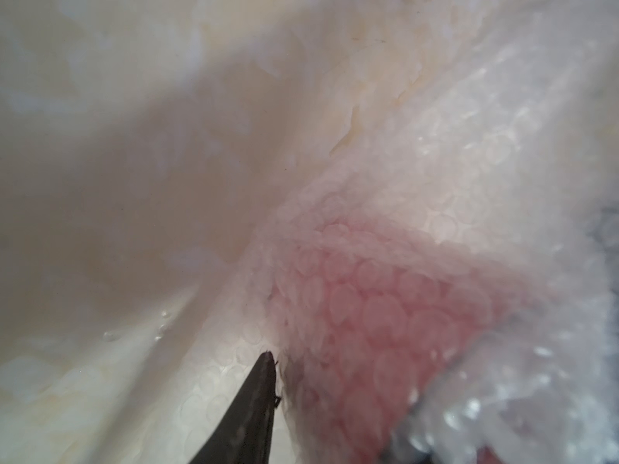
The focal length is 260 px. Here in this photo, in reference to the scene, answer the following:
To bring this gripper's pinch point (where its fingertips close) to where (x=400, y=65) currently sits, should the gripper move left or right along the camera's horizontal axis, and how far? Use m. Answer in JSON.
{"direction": "right", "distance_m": 0.048}

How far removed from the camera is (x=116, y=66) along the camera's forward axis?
0.084 m

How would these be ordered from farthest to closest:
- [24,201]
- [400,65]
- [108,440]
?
1. [400,65]
2. [108,440]
3. [24,201]

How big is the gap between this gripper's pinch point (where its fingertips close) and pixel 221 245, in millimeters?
61

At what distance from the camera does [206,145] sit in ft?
0.334

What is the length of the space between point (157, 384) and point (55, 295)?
5.3 cm

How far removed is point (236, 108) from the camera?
0.104 m

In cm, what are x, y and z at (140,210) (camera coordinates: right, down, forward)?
(-6.3, -0.7, 9.7)

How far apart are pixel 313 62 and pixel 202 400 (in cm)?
15.4

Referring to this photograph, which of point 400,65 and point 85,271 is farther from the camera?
point 400,65

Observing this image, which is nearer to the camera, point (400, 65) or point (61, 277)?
point (61, 277)

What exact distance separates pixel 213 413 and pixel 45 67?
13.8cm

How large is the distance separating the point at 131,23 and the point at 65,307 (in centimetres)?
9.4

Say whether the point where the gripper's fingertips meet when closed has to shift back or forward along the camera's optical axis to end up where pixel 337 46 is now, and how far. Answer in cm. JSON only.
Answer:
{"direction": "forward", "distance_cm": 2.2}

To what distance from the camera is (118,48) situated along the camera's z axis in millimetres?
84

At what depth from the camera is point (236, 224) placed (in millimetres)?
115

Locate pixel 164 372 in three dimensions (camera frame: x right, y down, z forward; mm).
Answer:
(-63, 57, 115)

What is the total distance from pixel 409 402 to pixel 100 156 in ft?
0.379

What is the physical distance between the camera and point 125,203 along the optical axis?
0.308 ft

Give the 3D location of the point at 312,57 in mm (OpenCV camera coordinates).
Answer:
(2, -73, 114)

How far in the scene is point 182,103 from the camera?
9.5 cm

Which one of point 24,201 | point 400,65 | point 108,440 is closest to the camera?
point 24,201

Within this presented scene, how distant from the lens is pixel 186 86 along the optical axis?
9.4 cm

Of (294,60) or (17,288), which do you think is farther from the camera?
(294,60)

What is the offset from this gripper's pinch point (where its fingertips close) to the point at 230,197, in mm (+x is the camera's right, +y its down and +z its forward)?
(-35, -62, 14)

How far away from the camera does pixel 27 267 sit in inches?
3.36
